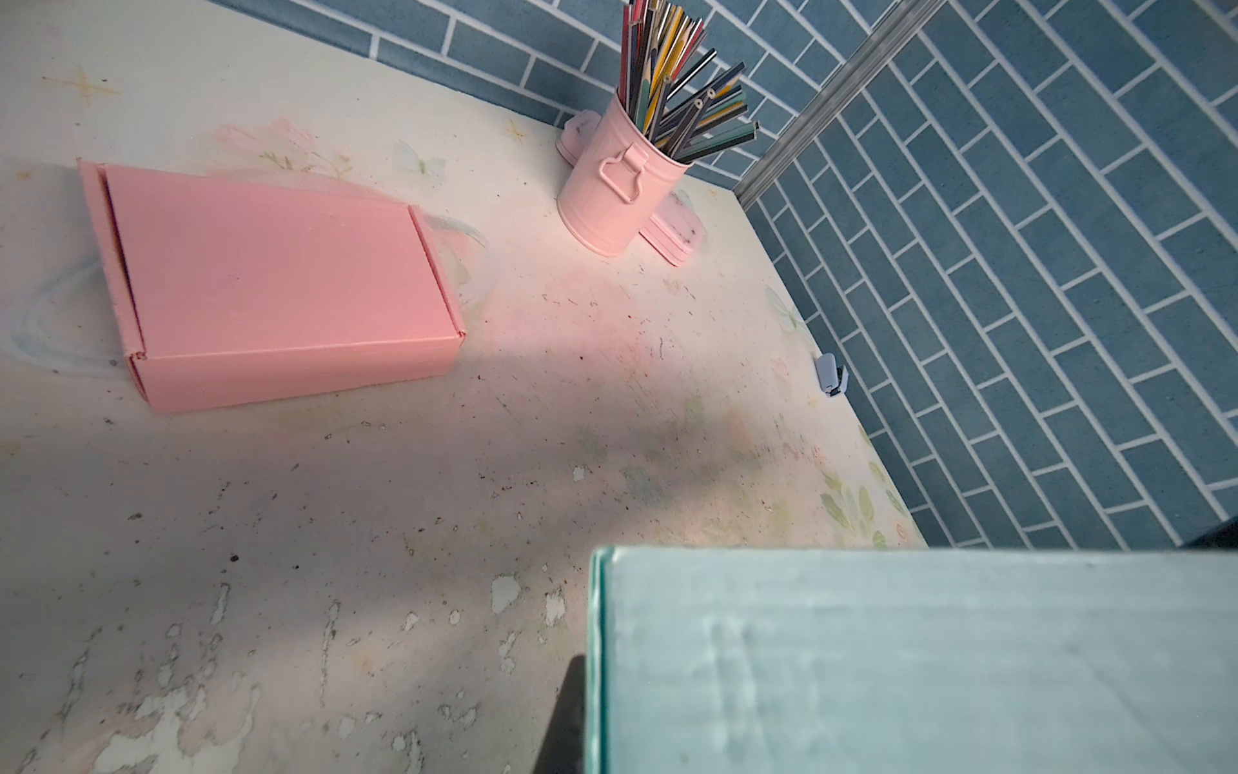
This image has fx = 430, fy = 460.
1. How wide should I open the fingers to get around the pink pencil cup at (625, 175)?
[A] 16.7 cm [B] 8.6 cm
B
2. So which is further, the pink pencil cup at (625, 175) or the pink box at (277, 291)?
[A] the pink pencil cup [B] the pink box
A
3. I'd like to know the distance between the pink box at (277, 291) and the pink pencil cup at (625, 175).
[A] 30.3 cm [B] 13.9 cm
A
